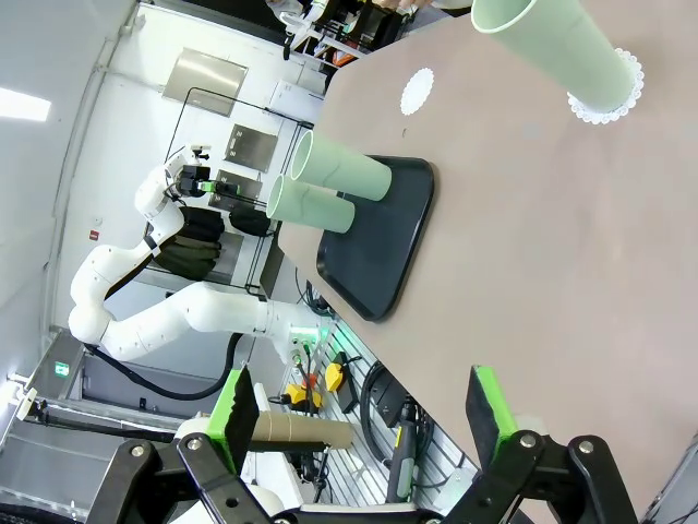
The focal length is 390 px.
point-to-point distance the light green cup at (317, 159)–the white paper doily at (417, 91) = 23.9 centimetres
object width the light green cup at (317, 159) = 7.0 centimetres
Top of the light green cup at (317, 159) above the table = 16.1 centimetres
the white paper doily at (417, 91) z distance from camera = 65.6 centimetres
